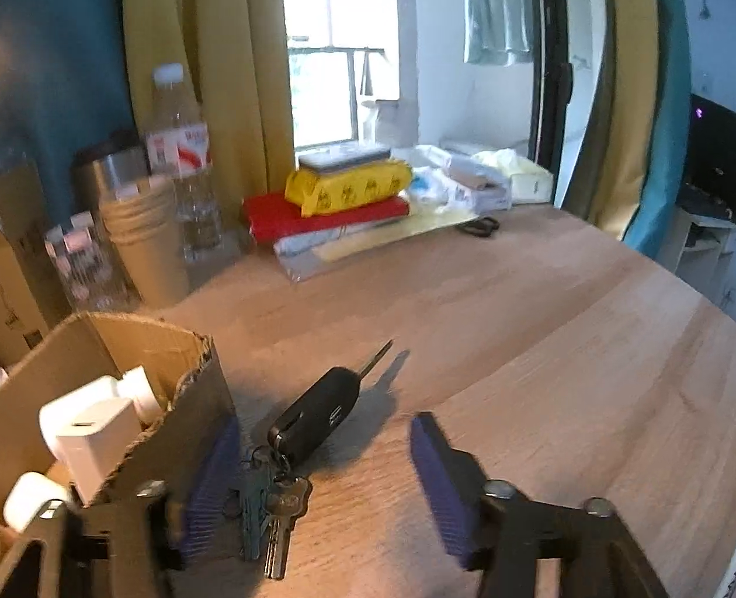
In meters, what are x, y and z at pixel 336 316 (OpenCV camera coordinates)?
(-0.025, 0.014, 0.291)

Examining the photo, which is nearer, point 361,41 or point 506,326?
point 506,326

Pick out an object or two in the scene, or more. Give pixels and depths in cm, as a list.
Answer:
- black car key fob [315,409]: 17.4 cm
- box [190,409]: 14.2 cm

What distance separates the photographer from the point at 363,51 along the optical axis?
1.851 meters

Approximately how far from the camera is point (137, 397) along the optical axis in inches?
6.46

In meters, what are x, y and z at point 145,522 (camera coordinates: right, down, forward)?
(-0.046, 0.047, 0.054)

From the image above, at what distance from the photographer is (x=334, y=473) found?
0.177m

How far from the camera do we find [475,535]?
0.064m

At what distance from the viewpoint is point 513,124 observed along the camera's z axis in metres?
1.942

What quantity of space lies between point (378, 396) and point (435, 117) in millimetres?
2309

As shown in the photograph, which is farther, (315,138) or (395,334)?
(315,138)

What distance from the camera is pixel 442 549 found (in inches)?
5.53

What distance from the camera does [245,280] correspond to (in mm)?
338

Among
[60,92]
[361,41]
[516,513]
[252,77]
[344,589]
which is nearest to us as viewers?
[516,513]

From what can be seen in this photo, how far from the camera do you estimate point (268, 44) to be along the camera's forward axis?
0.319m

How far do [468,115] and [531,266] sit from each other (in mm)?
2237

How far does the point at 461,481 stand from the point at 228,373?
20.2 cm

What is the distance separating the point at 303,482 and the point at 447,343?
0.144 m
